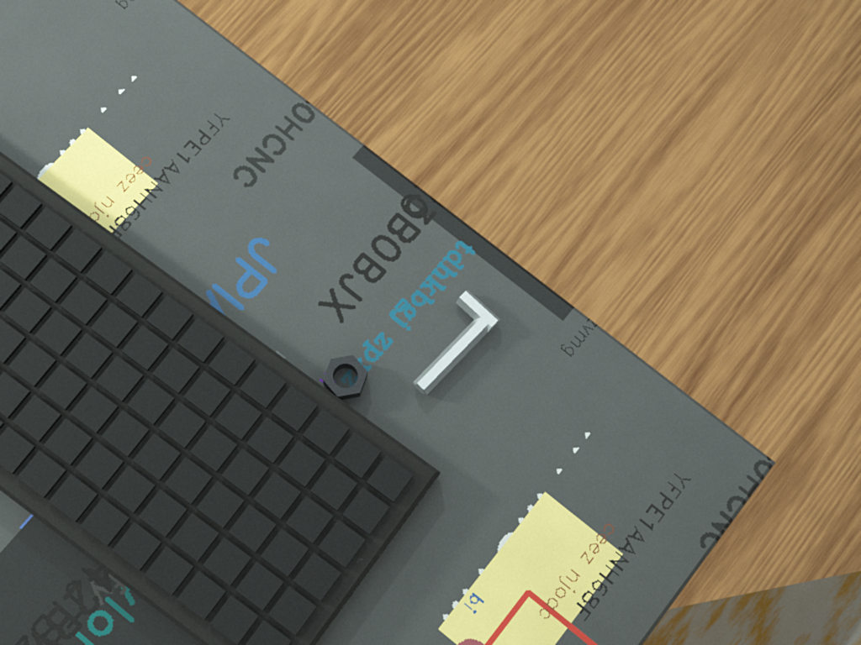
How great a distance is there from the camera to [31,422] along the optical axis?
62.3 cm

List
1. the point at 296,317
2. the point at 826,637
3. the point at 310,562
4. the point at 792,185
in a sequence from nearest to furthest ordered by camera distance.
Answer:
the point at 310,562 < the point at 296,317 < the point at 826,637 < the point at 792,185

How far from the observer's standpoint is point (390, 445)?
63.3 centimetres

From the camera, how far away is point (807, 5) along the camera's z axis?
1785mm

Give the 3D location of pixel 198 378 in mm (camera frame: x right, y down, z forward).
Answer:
(-112, 27, 636)

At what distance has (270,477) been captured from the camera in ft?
2.042

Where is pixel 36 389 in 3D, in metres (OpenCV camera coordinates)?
(-0.189, 0.032, 0.630)

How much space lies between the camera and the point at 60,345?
633 mm

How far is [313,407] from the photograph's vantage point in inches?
24.89

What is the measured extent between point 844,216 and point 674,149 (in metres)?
0.236

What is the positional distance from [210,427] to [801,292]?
1204mm

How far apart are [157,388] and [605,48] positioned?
4.083 ft

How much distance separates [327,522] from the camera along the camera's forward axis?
2.029 feet

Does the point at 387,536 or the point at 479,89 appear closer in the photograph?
the point at 387,536

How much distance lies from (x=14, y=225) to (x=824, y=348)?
1.234 meters

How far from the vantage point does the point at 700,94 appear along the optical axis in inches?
68.60

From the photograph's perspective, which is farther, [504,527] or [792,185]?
[792,185]
